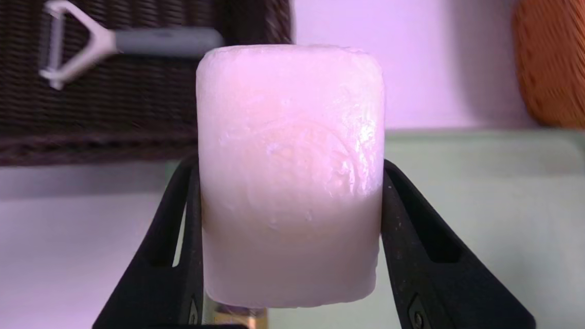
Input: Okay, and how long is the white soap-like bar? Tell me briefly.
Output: Approximately 0.092m.
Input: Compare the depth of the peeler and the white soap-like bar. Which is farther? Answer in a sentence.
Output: I think the peeler.
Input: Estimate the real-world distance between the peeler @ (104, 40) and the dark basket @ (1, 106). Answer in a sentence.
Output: The distance is about 0.103m.
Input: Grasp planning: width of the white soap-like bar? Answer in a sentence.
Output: My estimate is 0.064m.
